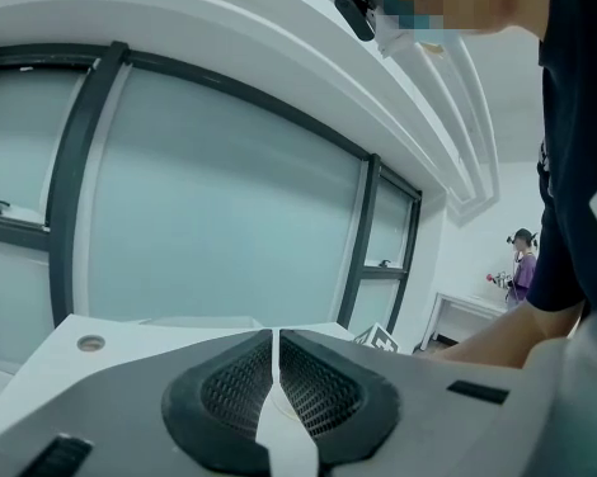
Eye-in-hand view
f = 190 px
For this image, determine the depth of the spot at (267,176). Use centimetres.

99.5 centimetres, roughly.

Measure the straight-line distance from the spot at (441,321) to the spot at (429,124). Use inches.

Just about 100.7 inches.

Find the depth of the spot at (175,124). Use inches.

Roughly 27.3 inches from the viewpoint.

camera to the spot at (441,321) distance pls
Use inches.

Looks like 91.9 inches.

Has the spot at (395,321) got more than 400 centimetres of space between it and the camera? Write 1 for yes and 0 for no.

0

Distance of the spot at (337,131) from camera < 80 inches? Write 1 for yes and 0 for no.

1

